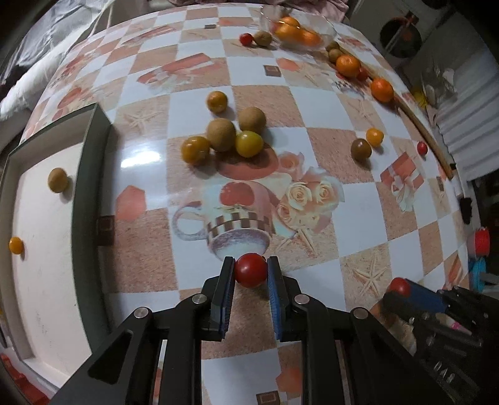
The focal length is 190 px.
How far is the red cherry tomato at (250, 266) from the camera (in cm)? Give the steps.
Real span ≈ 2.2 cm
Edge pixels: (250, 253), (250, 288)
Apparent span = 288 - 253 = 35 px
Depth = focal length · real span / apparent span = 190 · 2.2 / 35 = 11.9 cm
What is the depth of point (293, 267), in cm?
14.2
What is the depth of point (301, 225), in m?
0.150
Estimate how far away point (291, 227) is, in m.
0.149
